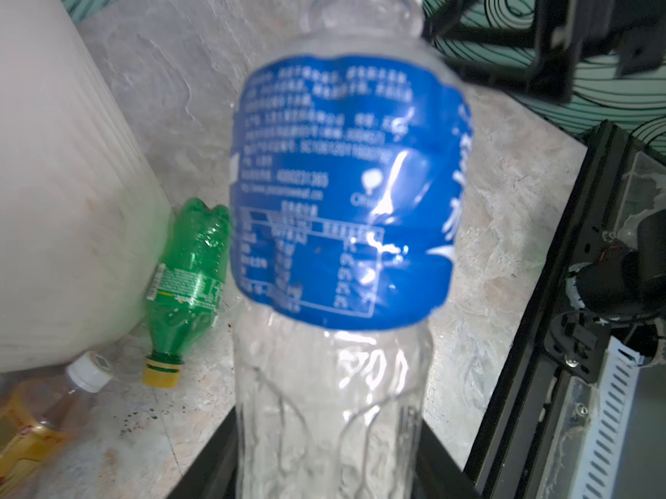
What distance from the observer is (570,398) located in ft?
1.061

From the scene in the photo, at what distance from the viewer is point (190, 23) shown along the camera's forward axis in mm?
420

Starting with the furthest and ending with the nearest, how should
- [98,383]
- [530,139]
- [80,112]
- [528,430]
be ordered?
[530,139] → [528,430] → [98,383] → [80,112]

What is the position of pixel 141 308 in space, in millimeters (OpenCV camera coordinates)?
(-182, 52, 254)

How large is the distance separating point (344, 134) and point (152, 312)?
246mm

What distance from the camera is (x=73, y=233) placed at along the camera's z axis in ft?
0.481

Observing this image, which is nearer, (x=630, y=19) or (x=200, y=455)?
(x=200, y=455)

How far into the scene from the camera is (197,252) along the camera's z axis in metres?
0.248

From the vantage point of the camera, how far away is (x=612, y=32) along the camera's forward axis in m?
0.123

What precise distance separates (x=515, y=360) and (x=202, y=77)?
0.526 m

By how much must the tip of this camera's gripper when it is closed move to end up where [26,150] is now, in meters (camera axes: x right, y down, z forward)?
(-0.121, -0.092, 0.017)

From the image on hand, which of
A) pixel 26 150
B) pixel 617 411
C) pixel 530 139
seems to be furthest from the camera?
pixel 530 139

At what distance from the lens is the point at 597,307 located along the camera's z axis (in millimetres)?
331

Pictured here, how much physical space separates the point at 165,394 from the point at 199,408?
3.5cm

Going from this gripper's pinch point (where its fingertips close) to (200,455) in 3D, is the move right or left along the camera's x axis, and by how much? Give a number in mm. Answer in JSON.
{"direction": "left", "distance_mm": 27}

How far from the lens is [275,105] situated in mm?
63

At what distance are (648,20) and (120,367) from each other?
400 millimetres

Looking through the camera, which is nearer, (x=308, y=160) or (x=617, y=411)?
(x=308, y=160)

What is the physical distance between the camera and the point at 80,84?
142 millimetres

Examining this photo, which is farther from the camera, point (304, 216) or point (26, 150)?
point (26, 150)

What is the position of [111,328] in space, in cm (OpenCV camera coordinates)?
(-19.3, 6.4, 23.2)

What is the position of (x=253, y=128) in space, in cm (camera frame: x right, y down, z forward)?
(-2.0, -2.7, 6.7)

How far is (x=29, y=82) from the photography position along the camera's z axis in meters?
0.108

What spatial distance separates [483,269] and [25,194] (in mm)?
410

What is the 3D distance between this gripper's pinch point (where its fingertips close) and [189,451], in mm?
230

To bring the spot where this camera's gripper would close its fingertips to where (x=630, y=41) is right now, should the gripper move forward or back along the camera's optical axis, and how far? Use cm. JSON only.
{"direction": "forward", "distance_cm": 2.6}

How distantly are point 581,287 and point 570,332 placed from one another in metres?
0.053
